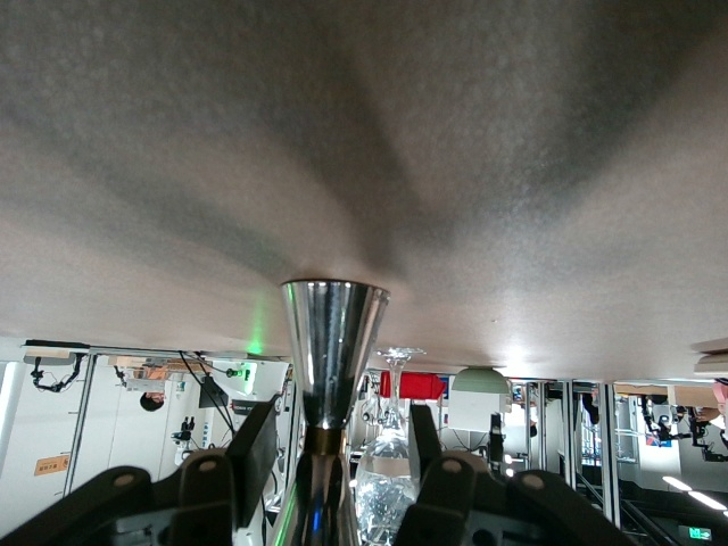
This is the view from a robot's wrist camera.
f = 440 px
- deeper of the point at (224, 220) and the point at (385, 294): the point at (385, 294)
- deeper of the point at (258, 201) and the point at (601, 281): the point at (601, 281)
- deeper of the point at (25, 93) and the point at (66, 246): the point at (66, 246)
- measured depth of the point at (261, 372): 43.9 inches
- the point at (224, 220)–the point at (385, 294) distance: 3.0 inches
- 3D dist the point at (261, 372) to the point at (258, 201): 43.1 inches
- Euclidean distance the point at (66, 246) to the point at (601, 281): 5.9 inches
